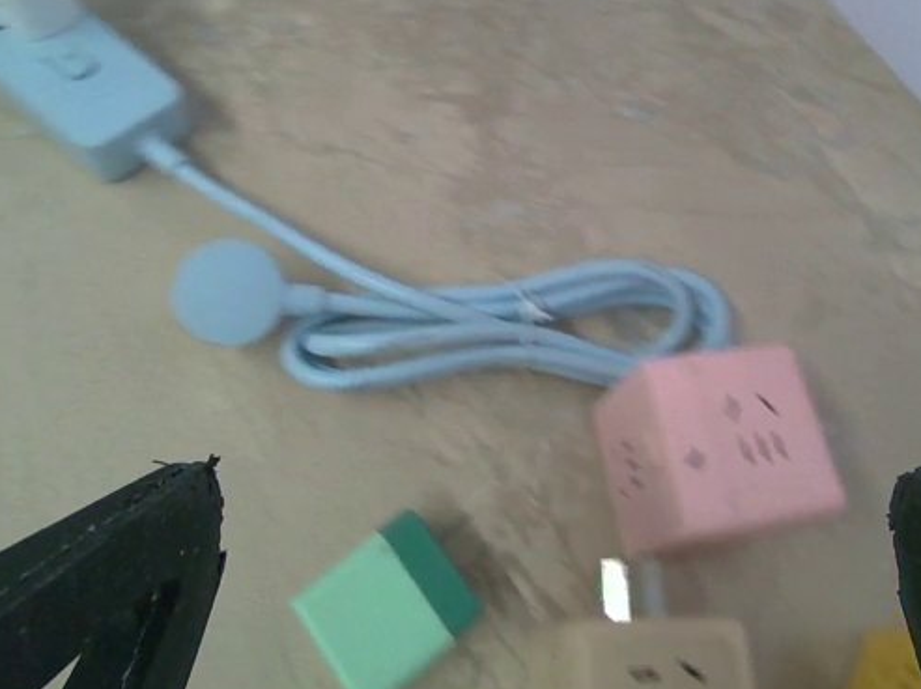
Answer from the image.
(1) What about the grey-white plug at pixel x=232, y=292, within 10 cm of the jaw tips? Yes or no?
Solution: no
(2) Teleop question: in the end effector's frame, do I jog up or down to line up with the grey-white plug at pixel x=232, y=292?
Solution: down
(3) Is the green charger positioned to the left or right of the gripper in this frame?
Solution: left
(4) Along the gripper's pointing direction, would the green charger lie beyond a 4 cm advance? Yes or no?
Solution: yes
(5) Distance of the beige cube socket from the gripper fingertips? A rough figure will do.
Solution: 14 cm
